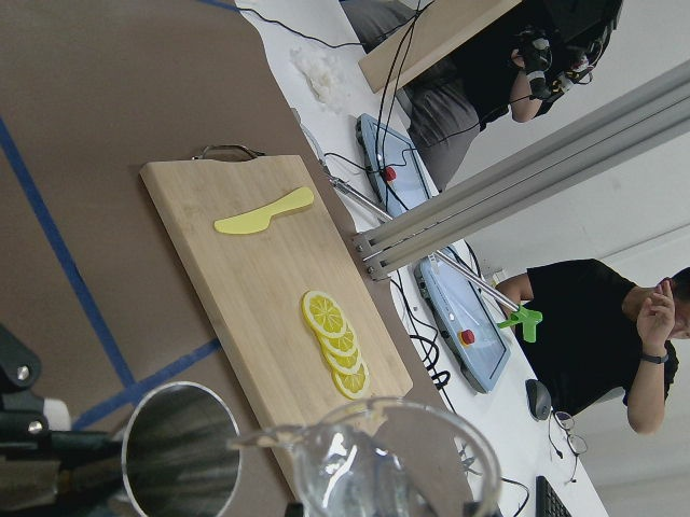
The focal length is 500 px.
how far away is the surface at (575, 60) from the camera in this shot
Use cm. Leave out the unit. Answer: 108.3
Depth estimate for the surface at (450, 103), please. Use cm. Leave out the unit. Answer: 152.4
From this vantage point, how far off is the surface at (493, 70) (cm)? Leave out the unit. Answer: 151.1
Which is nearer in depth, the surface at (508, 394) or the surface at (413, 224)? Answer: surface at (413, 224)
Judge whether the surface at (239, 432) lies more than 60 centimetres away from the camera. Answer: nope
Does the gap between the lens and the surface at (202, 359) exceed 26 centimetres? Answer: yep
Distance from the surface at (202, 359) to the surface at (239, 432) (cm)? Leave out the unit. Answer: 7.0
